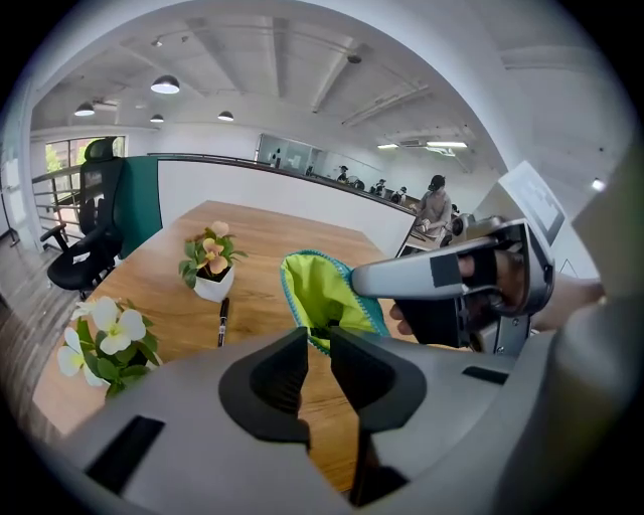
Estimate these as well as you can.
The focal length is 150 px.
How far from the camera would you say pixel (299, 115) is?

4035mm

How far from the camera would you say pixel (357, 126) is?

4474mm

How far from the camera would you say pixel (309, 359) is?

233mm

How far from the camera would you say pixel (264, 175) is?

735mm

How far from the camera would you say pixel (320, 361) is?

235mm

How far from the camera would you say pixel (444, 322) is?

100mm

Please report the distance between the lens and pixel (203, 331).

208mm

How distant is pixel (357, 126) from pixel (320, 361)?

6559mm

